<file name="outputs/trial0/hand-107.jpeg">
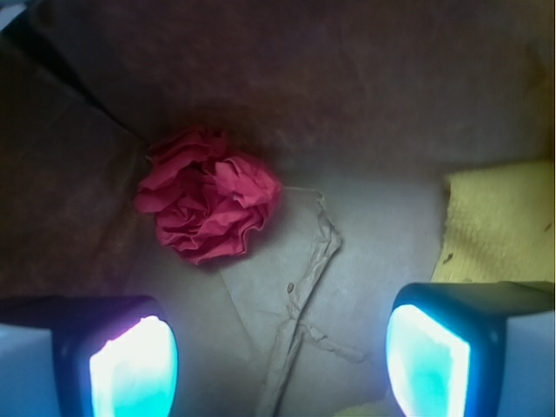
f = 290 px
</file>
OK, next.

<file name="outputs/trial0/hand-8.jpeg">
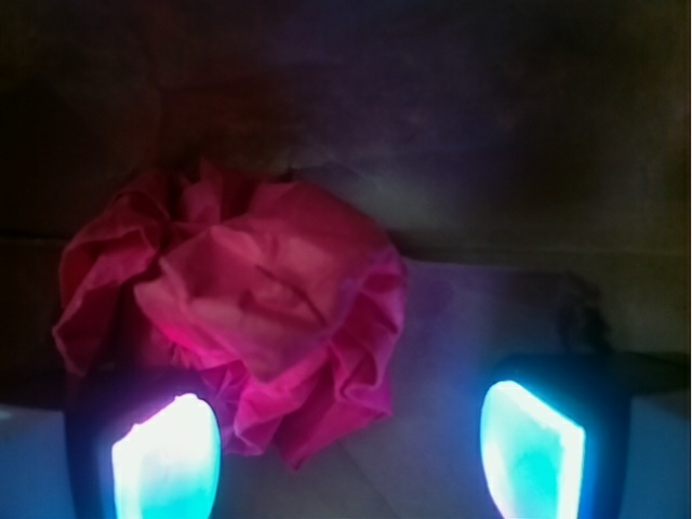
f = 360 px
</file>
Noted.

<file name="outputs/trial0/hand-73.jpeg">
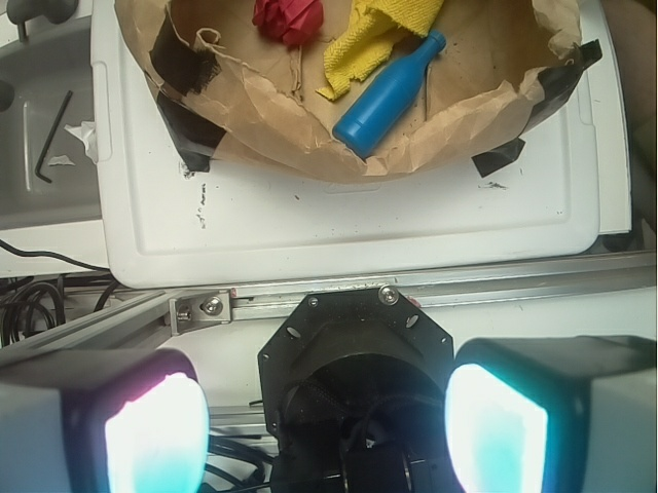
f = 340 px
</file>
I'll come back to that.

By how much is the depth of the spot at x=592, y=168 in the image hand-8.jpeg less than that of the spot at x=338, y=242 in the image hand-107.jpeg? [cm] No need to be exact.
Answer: 4 centimetres
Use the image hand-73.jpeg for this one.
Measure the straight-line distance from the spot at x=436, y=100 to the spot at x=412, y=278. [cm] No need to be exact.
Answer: 15 centimetres
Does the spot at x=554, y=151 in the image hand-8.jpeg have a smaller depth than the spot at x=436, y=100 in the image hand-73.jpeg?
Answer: yes
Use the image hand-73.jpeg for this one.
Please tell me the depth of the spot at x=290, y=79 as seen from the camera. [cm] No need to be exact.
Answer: 28 centimetres
